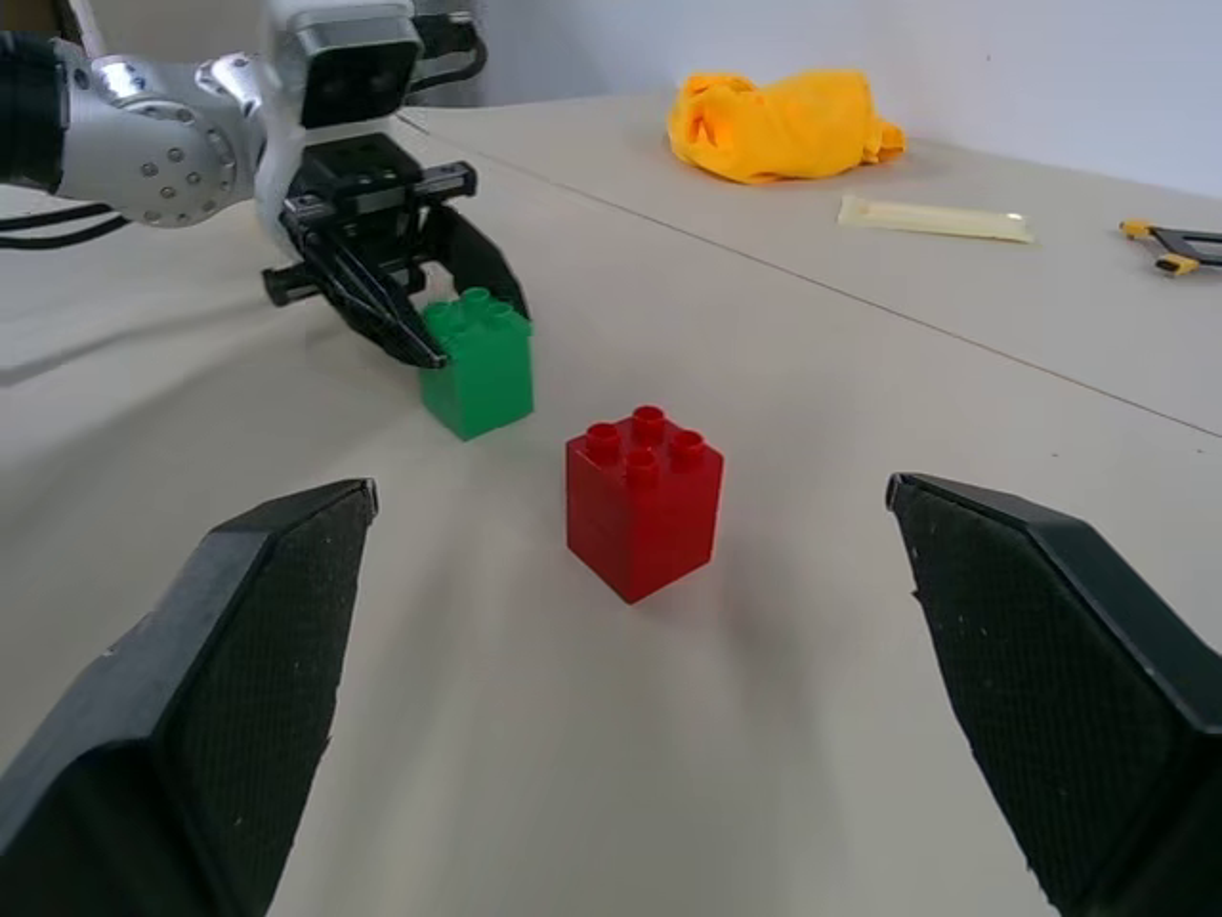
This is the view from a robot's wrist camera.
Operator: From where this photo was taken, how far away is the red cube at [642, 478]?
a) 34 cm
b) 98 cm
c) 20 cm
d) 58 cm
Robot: c
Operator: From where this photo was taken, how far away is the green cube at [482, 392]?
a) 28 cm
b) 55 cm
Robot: a
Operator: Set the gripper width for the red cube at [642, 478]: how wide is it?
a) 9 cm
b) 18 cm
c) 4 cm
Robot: c
